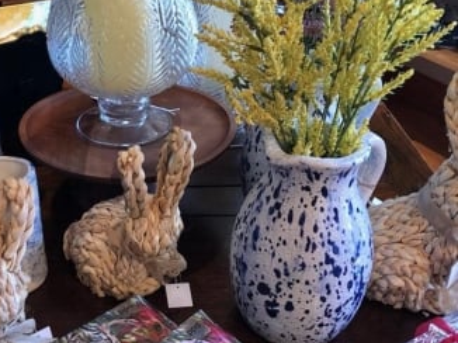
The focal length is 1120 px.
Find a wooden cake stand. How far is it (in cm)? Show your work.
Pixel: (100, 160)
Edge pixels: (21, 138), (235, 124)
Size in the image = √((235 − 21)² + (138 − 124)²) = 214 px
Actual size ≈ 28.1 cm
Distance from the camera = focal length × actual size ÷ size in the image = 1120 × 28.1 ÷ 214 = 147.1 cm
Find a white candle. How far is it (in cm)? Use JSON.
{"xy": [120, 10], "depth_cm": 135.2}
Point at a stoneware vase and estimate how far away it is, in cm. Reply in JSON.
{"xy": [306, 245], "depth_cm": 114.2}
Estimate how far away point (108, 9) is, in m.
1.352
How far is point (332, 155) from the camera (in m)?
1.133
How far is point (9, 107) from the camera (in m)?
1.637
